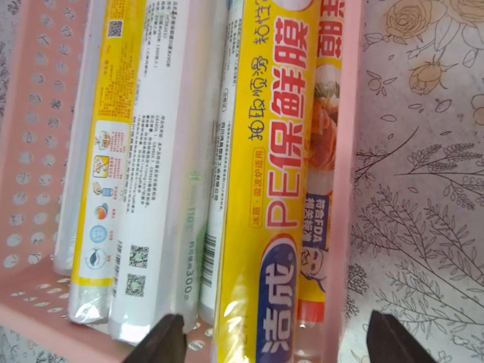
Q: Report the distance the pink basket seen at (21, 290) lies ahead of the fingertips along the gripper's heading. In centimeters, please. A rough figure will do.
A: Roughly 9 cm ahead of the tips.
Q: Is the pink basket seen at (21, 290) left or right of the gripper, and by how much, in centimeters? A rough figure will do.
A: 19 cm to the left, approximately.
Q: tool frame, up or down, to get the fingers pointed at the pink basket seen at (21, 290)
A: Move the gripper down.
